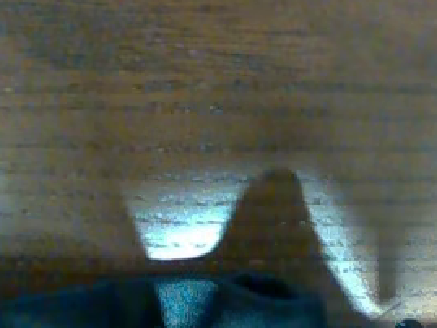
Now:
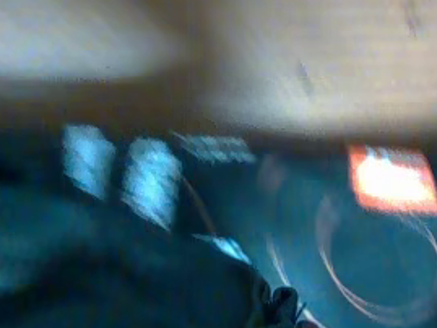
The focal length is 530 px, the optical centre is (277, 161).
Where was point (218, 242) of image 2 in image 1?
out of view
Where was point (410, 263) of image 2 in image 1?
out of view
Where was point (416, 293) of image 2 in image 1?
out of view
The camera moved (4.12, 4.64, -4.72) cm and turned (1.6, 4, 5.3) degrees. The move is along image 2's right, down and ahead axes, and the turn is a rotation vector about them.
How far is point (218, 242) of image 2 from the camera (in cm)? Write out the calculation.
In image 1: out of view, so can't triangulate
Depth ≈ 16.7 cm
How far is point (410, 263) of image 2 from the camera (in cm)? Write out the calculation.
In image 1: out of view, so can't triangulate
Depth ≈ 18.6 cm
